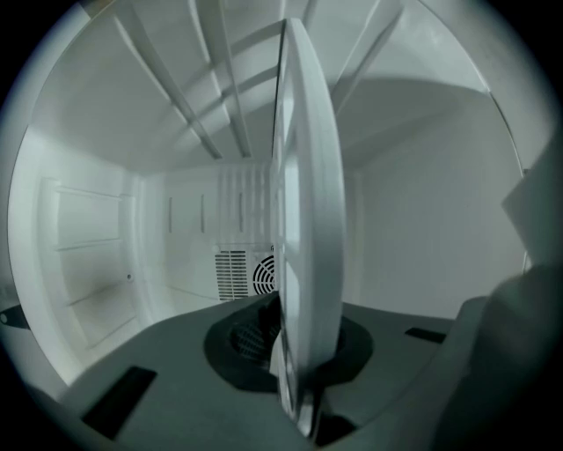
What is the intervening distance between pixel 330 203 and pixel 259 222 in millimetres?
158

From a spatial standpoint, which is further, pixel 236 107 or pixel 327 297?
pixel 236 107

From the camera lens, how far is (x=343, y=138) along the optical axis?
13.0 cm

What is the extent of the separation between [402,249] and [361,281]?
0.098 meters

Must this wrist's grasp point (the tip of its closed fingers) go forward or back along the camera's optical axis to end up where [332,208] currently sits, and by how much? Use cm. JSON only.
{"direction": "back", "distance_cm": 7.3}

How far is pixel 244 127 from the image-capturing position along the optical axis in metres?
0.109

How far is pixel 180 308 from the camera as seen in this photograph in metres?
0.176

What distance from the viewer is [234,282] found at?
186 millimetres

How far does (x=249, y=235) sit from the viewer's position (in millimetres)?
187

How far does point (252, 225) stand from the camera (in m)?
0.187

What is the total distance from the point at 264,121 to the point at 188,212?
0.166 meters

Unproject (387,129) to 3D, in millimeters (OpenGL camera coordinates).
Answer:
(111, 99, -100)

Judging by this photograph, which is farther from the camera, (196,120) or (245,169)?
(245,169)

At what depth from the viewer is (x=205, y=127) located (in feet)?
0.328

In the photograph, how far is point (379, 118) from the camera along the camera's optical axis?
3.47 inches

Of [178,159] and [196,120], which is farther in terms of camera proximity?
[178,159]

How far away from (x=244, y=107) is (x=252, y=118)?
0.015 meters

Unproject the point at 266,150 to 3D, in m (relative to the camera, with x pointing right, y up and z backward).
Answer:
(-0.020, 0.093, -0.153)

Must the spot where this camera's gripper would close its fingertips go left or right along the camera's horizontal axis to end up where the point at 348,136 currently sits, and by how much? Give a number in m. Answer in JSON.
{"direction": "right", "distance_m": 0.067}

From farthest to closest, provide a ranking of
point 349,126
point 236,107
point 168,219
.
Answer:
point 168,219 > point 349,126 > point 236,107

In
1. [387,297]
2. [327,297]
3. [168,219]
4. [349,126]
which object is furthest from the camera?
[168,219]

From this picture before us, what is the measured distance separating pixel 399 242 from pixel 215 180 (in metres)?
0.260

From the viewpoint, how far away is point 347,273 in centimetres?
20.4

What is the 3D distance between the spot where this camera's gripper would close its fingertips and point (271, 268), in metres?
0.079

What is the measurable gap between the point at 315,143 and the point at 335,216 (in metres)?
0.023

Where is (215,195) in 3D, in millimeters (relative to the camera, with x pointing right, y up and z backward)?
(-98, 42, -182)

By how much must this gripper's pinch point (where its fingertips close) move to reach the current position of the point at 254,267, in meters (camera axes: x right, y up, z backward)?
(-0.049, -0.010, -0.078)
